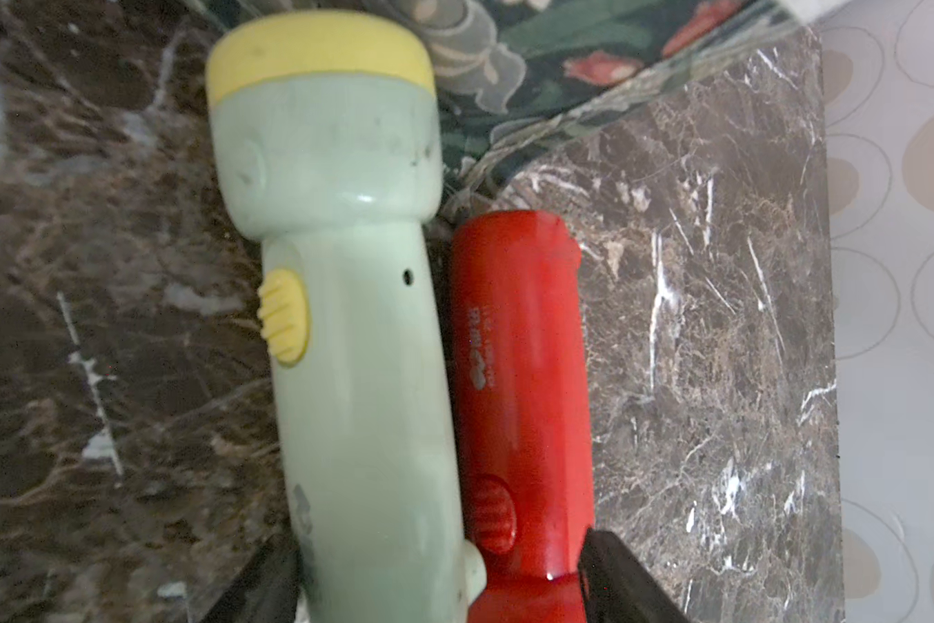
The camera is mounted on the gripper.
Sideways and up-down adjustment to point the claw at the pale green flashlight at x=354, y=350 (cm)? -> 1.5 centimetres to the left and 4.1 centimetres up
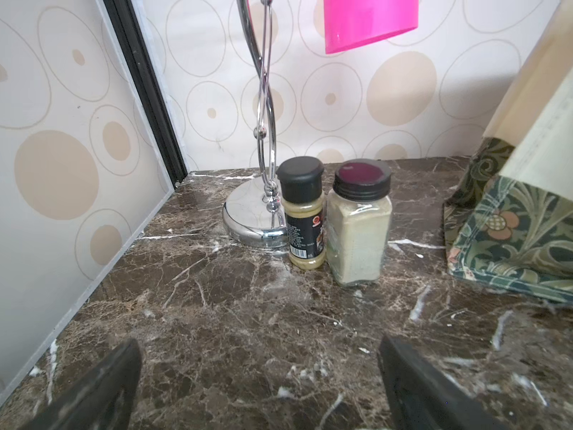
Sideways and up-down adjustment to point the claw at the tote bag at x=533, y=223 (cm)? -> 20.6 centimetres to the right and 0.1 centimetres up
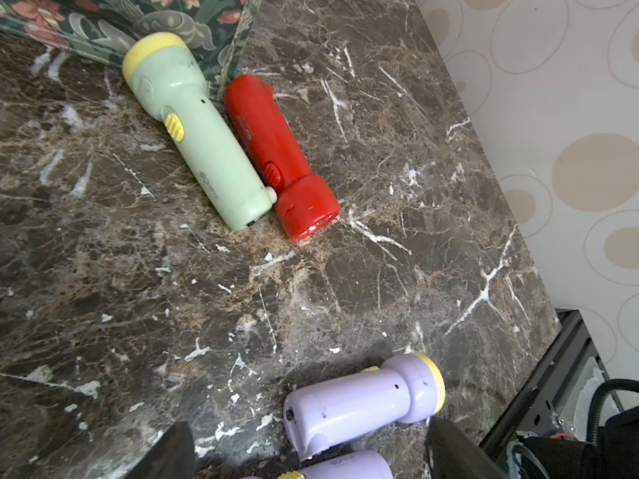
Sideways and up-down adjustment to point the claw at the red flashlight at x=276, y=151 (cm)? -> 2.4 centimetres to the left and 4.5 centimetres up
